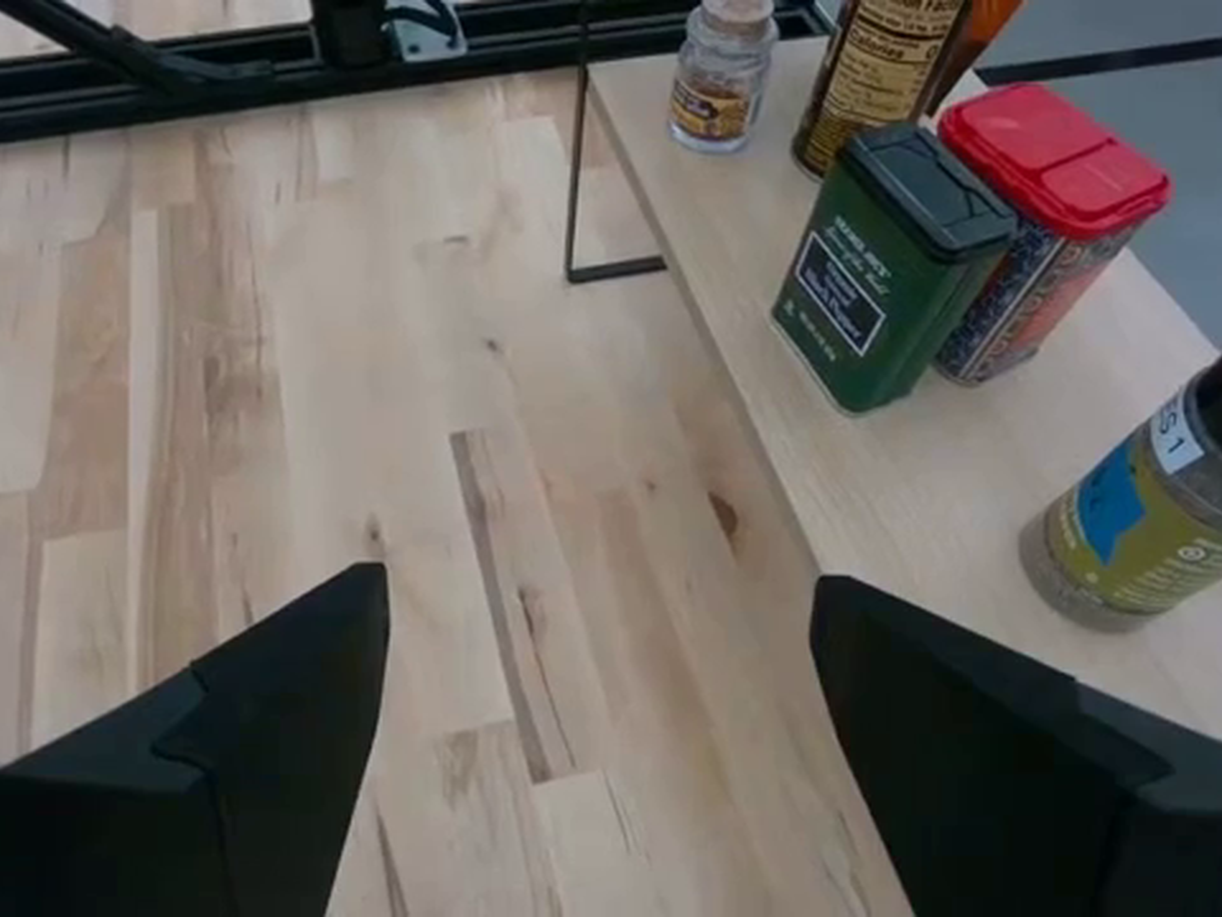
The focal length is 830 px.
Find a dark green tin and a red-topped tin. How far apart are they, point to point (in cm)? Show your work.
Dark green tin: pixel (912, 227), depth ≈ 24.7 cm
Red-topped tin: pixel (1047, 156), depth ≈ 26.2 cm
Gap across the image ≈ 5.8 cm
Depth gap = 26.2 - 24.7 = 1.5 cm
Total distance = √(gap across the image² + depth gap²) = √(5.8² + 1.5²) = 6.0 cm
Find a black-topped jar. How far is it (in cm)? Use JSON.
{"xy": [1213, 487], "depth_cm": 20.5}
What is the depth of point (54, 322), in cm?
51.6
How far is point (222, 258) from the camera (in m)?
0.55
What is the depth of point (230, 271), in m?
0.54
